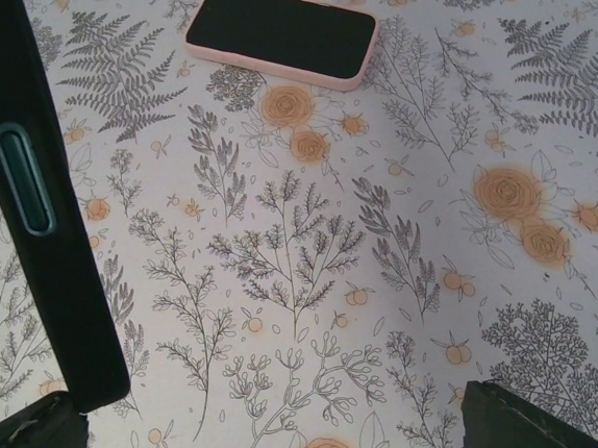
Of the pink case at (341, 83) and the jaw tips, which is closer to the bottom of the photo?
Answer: The jaw tips are nearer the bottom of the photo than the pink case at (341, 83).
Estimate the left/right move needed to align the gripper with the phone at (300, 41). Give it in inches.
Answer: Roughly 0.6 inches right.
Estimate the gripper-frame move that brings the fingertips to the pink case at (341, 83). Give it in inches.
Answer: 1.8 inches right, 1.7 inches up and 11.7 inches forward, gripper frame.
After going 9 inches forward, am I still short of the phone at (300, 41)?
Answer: yes
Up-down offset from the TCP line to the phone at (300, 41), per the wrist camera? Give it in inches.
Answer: Target offset 2.9 inches up.
